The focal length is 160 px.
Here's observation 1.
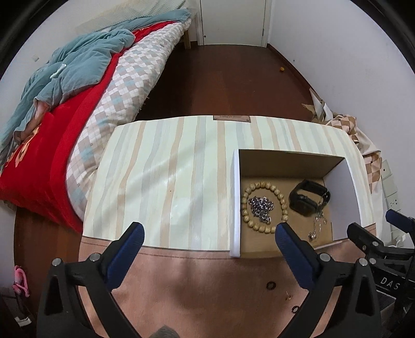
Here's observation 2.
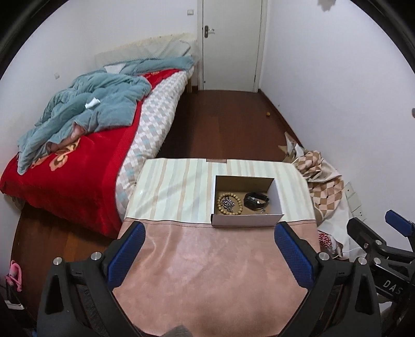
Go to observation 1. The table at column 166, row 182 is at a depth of 24.3 cm.
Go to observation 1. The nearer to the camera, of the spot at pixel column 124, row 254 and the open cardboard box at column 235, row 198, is the spot at pixel column 124, row 254.
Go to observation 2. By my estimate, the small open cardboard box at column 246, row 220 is 38.2 cm from the camera.
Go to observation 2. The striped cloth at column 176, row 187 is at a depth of 49.4 cm.
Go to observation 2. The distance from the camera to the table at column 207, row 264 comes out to 34.7 cm.
